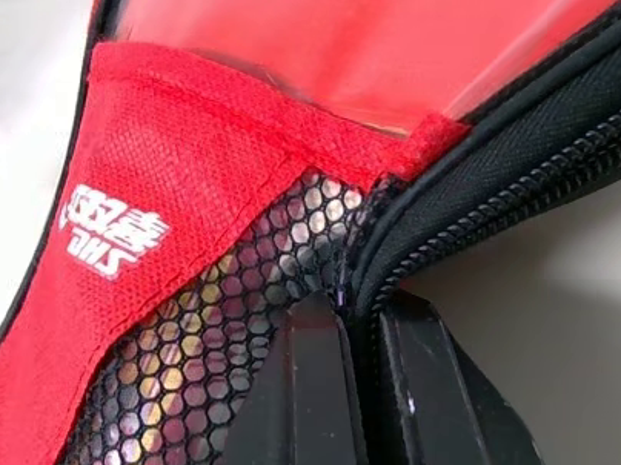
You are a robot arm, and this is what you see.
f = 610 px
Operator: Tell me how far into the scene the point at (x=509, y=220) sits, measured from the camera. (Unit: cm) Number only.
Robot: 8.3
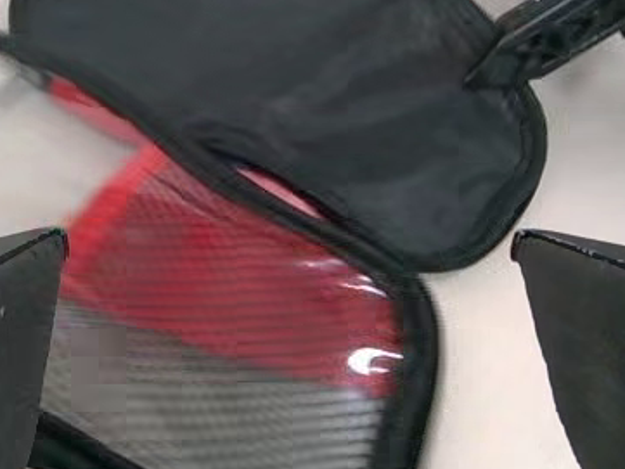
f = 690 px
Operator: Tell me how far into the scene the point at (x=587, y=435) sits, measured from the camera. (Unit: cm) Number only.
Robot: 9.0
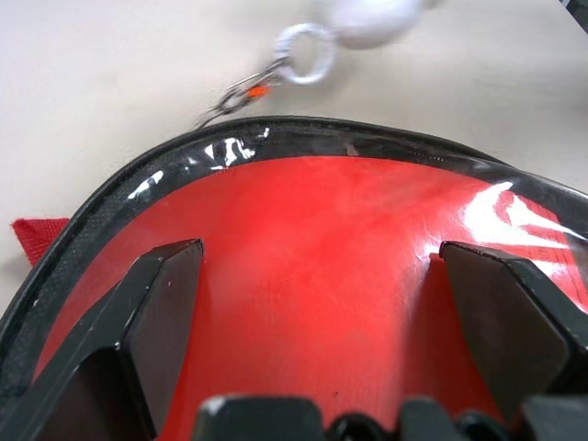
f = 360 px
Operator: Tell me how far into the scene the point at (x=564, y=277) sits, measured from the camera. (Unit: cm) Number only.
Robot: 10.2
